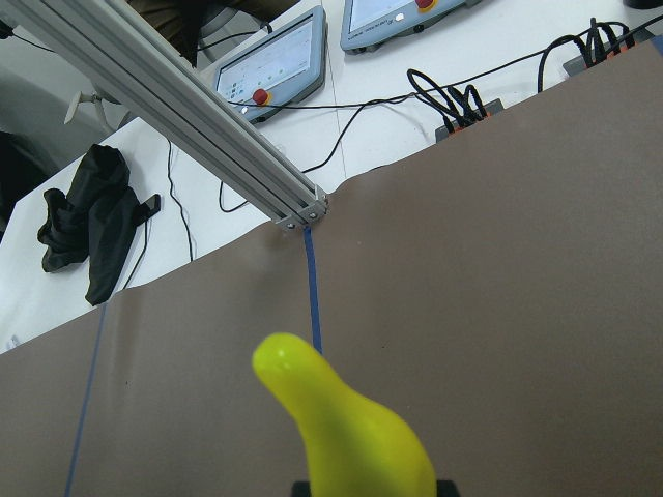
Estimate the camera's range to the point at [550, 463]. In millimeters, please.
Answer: Somewhere near 344 millimeters.
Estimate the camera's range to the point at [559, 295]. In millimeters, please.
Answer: Somewhere near 392 millimeters.
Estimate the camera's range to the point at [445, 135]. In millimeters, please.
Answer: Somewhere near 640 millimeters.
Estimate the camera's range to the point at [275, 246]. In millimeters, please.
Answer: Somewhere near 606 millimeters.
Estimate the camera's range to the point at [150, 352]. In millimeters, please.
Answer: Somewhere near 650 millimeters.
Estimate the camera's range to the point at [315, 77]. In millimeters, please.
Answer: Somewhere near 872 millimeters.
